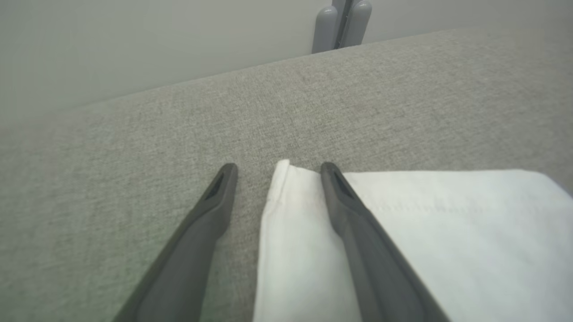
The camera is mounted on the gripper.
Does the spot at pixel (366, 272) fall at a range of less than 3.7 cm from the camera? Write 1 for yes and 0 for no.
0
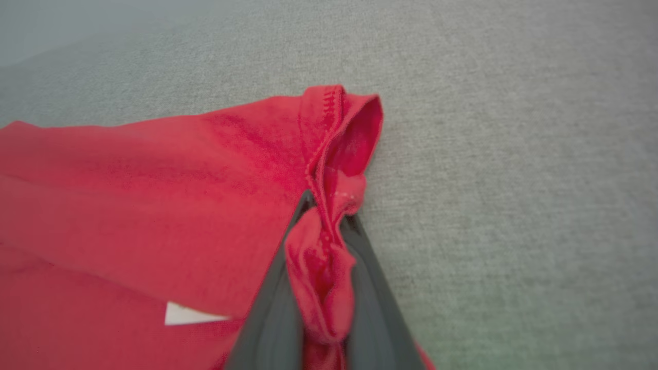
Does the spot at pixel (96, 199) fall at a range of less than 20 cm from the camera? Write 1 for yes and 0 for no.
1
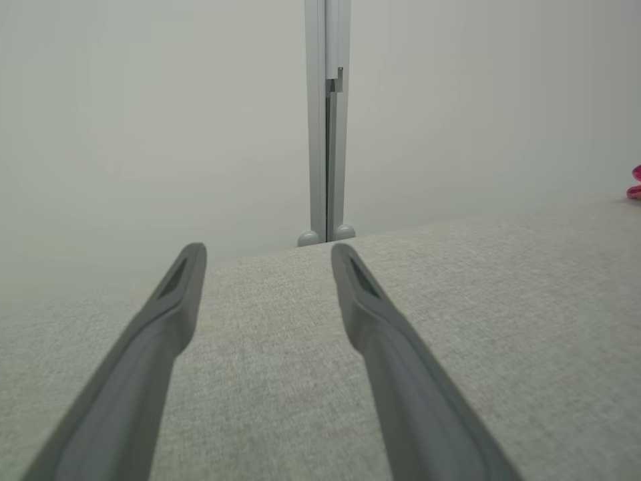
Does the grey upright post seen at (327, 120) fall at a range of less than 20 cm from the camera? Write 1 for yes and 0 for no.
0
